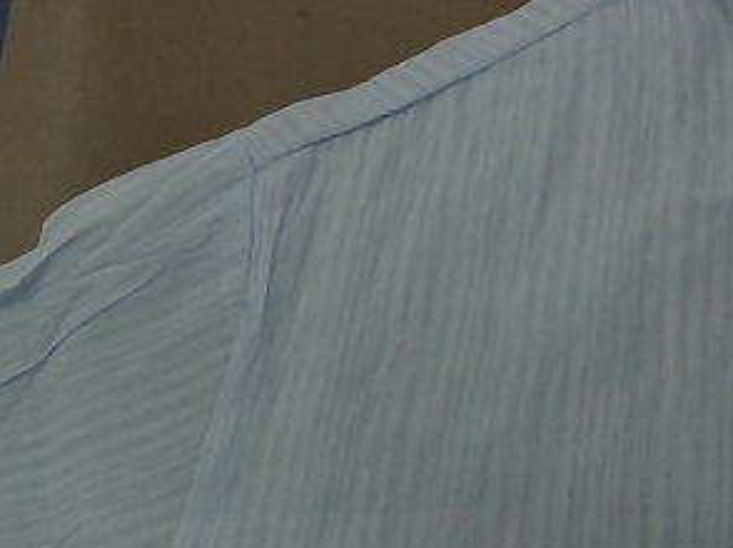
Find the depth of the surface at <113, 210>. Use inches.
Looks like 14.1 in.
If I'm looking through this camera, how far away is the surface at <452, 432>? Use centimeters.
30.5 cm.
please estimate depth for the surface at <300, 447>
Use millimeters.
The camera is 314 mm from the surface at <300, 447>.
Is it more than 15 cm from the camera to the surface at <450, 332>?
Yes
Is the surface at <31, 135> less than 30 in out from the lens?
Yes
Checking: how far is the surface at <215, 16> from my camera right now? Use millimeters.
About 379 mm from the camera.
